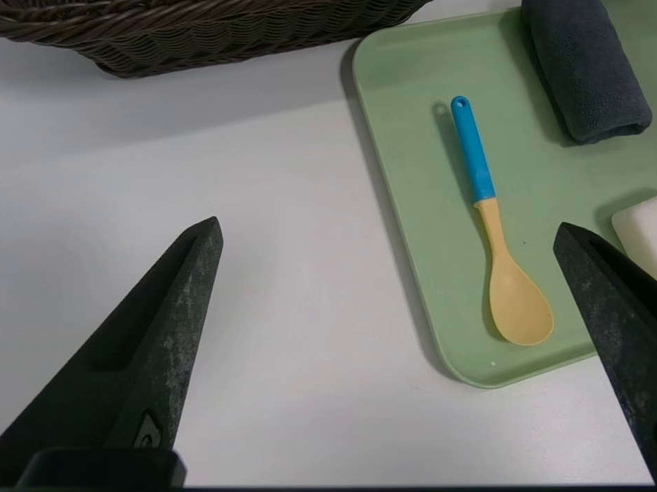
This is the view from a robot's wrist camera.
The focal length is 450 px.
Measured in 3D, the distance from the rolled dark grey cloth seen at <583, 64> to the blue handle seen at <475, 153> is 99 mm.
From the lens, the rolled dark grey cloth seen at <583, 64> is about 303 mm away.
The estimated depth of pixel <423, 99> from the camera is 334 mm.
